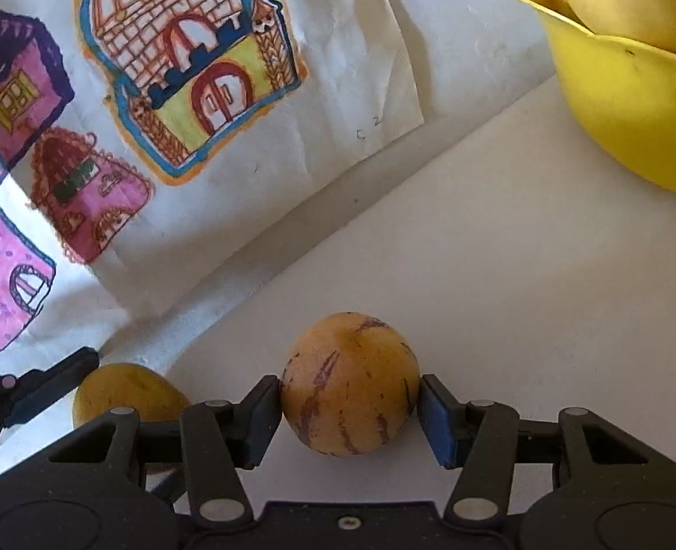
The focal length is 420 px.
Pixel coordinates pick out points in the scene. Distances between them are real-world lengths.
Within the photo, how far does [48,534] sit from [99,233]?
148 millimetres

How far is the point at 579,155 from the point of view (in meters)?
0.21

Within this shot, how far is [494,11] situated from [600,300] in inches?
6.89

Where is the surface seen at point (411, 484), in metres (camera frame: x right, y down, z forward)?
(0.027, 0.077, 0.145)

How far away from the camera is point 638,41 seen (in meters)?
0.10

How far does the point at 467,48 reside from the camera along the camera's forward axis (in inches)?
8.58

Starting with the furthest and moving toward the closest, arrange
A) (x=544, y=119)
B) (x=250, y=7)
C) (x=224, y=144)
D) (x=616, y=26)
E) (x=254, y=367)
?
(x=544, y=119) → (x=254, y=367) → (x=224, y=144) → (x=250, y=7) → (x=616, y=26)

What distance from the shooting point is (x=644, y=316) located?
0.14 metres

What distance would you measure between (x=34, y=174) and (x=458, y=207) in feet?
0.66

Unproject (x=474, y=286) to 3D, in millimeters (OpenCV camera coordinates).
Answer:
(61, 5, 186)

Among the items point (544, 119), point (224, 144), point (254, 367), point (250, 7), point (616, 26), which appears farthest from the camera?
point (544, 119)

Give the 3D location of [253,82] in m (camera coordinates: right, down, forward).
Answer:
(-0.036, -0.081, 0.168)

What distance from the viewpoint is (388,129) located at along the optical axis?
0.22m

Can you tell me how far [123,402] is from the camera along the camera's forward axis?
6.37 inches

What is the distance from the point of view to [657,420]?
0.393ft

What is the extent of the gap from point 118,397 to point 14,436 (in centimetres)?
11.9

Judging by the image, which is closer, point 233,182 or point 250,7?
point 250,7

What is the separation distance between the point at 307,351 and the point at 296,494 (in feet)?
0.24

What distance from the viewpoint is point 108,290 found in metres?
0.18

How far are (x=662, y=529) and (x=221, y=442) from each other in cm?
7.8

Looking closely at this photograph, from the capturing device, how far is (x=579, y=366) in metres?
0.15

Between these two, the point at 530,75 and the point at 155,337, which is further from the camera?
the point at 530,75
